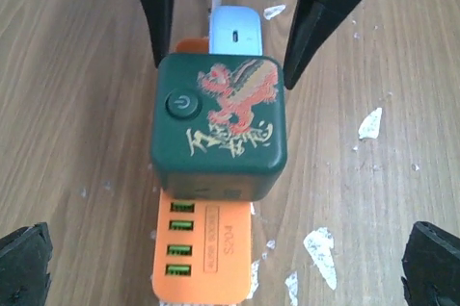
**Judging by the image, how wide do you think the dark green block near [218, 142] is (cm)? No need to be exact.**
Approximately 5 cm

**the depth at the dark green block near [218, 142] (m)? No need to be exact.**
Approximately 0.15 m

